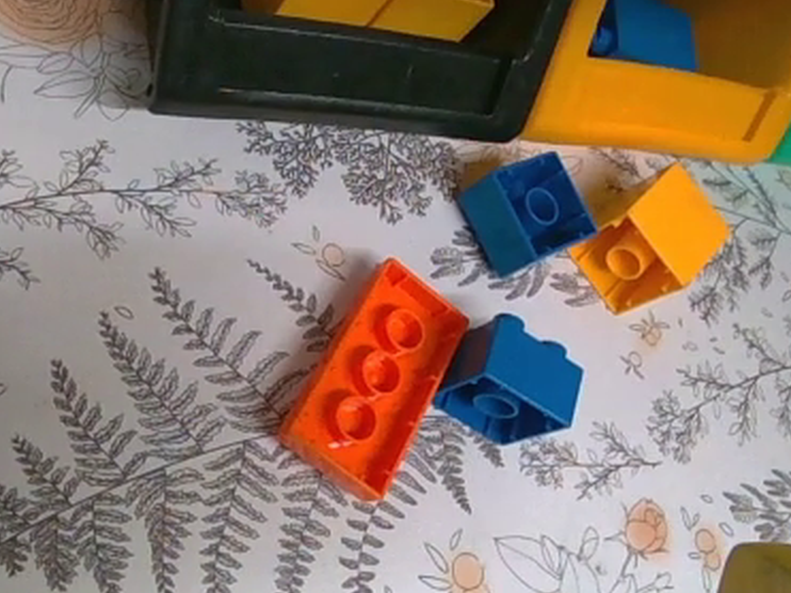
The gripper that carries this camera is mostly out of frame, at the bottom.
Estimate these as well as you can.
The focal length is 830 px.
What's the remaining forward stroke to the loose orange brick @ (374,374) in inches? Format: JSON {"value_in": 5.2}
if the hand moves 20 inches straight ahead, does it still fall short of the loose yellow brick @ (644,233)
Format: JSON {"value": false}
On which side, left or right, of the fingers is the loose yellow brick @ (644,233)? Format: JSON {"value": "right"}
what sideways move puts the gripper in line with the loose orange brick @ (374,374) in inches? Format: JSON Positive means right. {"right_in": 0.9}
